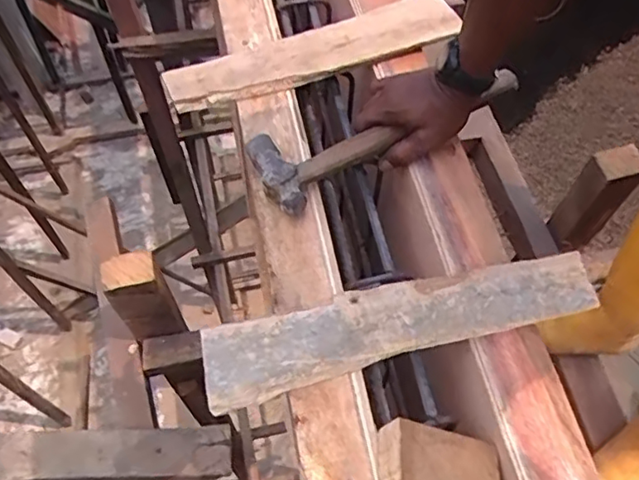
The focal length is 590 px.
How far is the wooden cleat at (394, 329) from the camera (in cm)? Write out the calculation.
Edges: (203, 374), (584, 266)
Physical size: about 35.9 cm
Apparent size = sqrt((584 - 203)^2 + (374 - 266)^2) = 396 px
Distance = focal length * physical size / apparent size = 590 * 35.9 / 396 = 53.5 cm
